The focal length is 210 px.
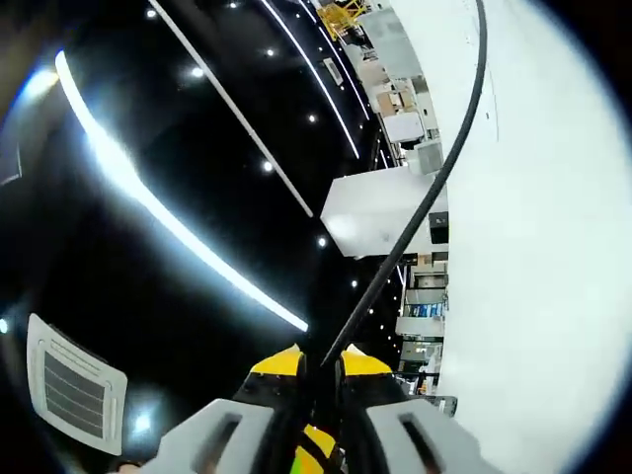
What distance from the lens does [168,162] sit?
63.52 inches

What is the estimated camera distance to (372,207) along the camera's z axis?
9.134 feet

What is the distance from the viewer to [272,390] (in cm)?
6.9

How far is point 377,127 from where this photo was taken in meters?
5.97

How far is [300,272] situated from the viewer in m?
3.33

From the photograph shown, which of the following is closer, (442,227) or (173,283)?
(173,283)

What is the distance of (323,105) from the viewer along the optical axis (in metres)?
4.02

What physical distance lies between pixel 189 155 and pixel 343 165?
138.52 inches

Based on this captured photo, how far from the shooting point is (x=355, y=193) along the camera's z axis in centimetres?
314.4

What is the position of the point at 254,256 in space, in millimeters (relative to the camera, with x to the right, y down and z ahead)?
(-839, 66, 2627)

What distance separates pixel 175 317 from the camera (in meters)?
1.70

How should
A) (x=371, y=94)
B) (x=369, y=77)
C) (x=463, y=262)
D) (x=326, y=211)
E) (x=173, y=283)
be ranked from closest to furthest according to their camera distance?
(x=463, y=262), (x=173, y=283), (x=369, y=77), (x=326, y=211), (x=371, y=94)

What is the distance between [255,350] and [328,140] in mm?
4245

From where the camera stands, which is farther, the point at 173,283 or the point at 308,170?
the point at 308,170

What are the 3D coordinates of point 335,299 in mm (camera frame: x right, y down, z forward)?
(322, 954, 4023)

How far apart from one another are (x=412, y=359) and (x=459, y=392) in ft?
19.84

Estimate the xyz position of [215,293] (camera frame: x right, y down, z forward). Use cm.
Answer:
(-117.9, 48.8, 215.1)

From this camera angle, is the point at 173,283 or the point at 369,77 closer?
the point at 173,283

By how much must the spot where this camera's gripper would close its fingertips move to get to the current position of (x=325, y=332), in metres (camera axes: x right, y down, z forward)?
(0.113, 1.496, 3.656)

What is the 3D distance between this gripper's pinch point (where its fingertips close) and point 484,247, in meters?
0.38

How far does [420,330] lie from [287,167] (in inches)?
218.26

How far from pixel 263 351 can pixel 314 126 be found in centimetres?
420.6

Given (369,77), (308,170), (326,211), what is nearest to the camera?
(369,77)

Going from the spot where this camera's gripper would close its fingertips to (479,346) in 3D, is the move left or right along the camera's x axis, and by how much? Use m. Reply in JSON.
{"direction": "right", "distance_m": 0.328}

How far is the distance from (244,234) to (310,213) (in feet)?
3.62

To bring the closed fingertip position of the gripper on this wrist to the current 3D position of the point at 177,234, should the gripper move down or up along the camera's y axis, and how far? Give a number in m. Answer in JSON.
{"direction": "up", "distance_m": 0.184}

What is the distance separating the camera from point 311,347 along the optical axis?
11.419ft
